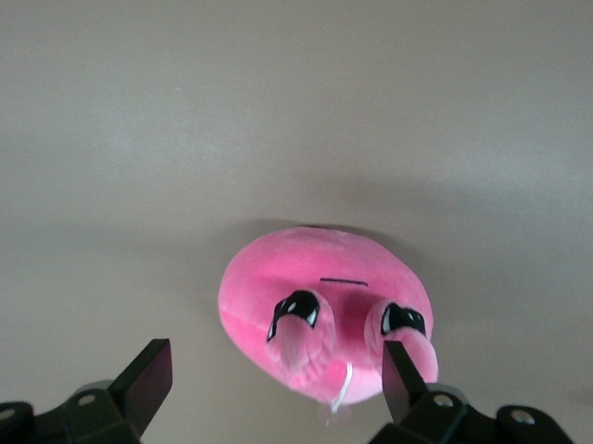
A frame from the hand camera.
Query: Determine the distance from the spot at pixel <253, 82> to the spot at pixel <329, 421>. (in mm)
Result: 388 millimeters
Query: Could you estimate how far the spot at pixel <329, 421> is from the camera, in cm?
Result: 42.2 centimeters
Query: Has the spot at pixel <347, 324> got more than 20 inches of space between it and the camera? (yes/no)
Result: No
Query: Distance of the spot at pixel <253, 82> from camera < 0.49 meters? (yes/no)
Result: Yes
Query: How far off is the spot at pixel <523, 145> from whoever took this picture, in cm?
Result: 36.7 centimeters
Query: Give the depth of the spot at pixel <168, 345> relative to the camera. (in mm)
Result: 151 millimeters
